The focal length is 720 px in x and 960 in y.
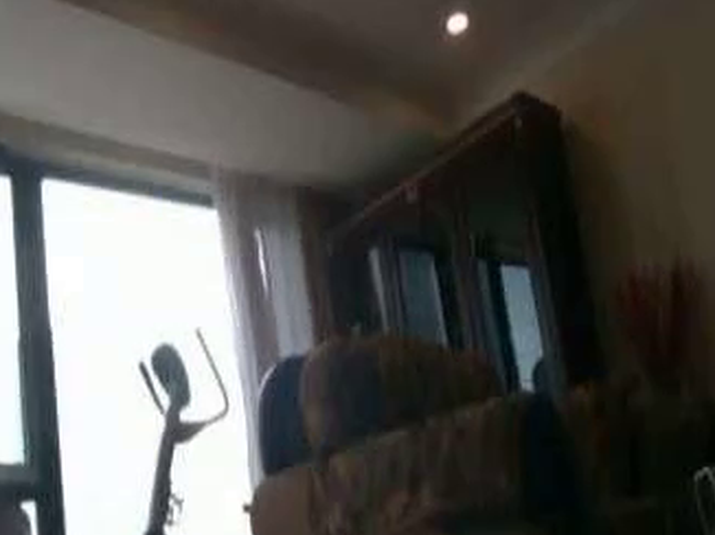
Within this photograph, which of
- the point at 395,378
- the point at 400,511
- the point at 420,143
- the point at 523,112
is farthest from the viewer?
the point at 420,143

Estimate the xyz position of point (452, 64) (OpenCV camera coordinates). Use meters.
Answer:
(0.512, -0.848, 4.232)

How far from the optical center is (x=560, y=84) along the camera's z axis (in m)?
4.071

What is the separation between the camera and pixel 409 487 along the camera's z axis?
166.1cm

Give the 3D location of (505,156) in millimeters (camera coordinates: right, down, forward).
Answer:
(734, -415, 3839)

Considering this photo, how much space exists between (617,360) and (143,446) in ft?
8.135

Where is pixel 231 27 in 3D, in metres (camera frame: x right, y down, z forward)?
(-0.618, -0.857, 3.459)

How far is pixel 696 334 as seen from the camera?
3438 millimetres

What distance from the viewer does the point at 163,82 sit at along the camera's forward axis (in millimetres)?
3424

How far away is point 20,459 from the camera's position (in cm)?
333.4

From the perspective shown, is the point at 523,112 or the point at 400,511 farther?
the point at 523,112

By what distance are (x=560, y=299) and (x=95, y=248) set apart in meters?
2.545

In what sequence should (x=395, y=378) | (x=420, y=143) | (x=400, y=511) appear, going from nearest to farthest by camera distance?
1. (x=400, y=511)
2. (x=395, y=378)
3. (x=420, y=143)

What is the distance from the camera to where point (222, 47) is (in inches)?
133.92

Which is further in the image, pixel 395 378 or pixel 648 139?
pixel 648 139

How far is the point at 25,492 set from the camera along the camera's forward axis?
10.854 feet

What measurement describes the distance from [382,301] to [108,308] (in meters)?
1.692

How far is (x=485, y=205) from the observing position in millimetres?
3980

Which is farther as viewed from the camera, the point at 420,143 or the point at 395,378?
the point at 420,143

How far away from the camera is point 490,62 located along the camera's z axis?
4278 mm

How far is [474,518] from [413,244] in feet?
9.242

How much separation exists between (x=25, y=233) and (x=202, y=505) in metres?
1.520

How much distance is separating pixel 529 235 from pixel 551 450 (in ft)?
7.502
